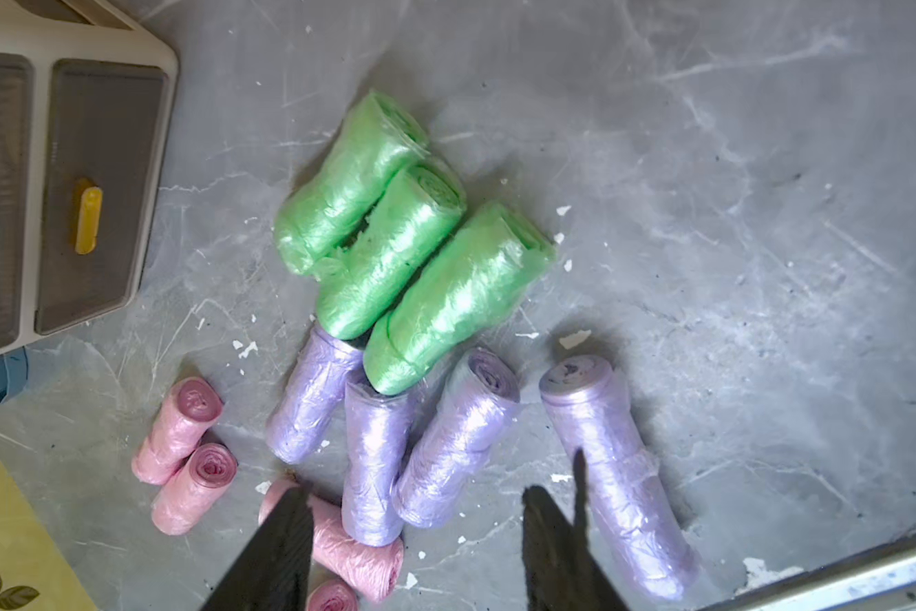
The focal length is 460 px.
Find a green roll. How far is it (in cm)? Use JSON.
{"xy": [471, 286], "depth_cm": 21.2}
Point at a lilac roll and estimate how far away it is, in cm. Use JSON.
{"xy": [586, 392], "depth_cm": 20.5}
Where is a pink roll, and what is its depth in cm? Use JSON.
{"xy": [191, 406], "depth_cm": 35.8}
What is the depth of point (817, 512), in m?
0.20
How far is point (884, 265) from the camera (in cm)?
17.6
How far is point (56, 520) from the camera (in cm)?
59.1
